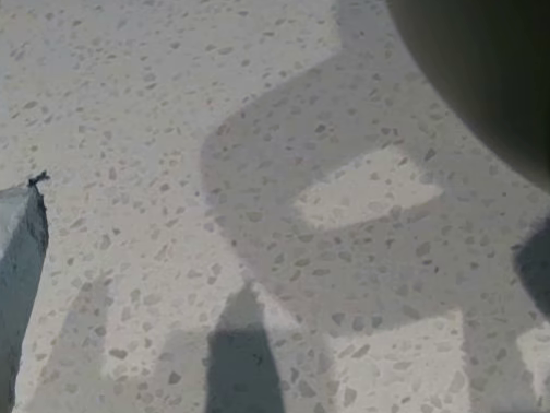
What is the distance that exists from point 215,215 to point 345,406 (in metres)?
0.073

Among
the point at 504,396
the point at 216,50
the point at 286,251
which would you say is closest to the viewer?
the point at 504,396

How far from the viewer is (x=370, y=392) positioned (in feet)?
0.603

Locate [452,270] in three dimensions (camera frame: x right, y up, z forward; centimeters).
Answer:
(4.9, -1.8, 19.9)

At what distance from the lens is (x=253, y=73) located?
9.96 inches

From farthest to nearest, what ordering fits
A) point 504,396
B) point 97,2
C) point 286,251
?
point 97,2 > point 286,251 > point 504,396

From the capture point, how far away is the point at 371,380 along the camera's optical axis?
18.6 centimetres

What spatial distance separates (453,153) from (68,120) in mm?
135

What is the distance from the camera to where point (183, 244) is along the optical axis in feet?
0.718

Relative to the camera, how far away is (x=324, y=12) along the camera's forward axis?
264mm

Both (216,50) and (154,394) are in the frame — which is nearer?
(154,394)

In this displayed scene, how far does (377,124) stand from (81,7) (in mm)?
136

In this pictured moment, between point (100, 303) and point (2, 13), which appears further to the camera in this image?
point (2, 13)

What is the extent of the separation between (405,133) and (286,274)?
0.200 ft

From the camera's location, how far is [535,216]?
0.204 metres

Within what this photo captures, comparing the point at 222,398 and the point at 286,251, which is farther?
the point at 286,251

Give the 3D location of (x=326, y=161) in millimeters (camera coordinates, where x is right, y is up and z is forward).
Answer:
(16, 14, 227)

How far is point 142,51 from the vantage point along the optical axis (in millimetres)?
269

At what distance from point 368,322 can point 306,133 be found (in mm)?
70

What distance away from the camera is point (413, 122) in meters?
0.230

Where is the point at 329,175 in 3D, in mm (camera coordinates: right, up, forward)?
(17, 9, 224)

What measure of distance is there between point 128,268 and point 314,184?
2.49 inches

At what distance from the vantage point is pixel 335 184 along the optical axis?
0.222 meters
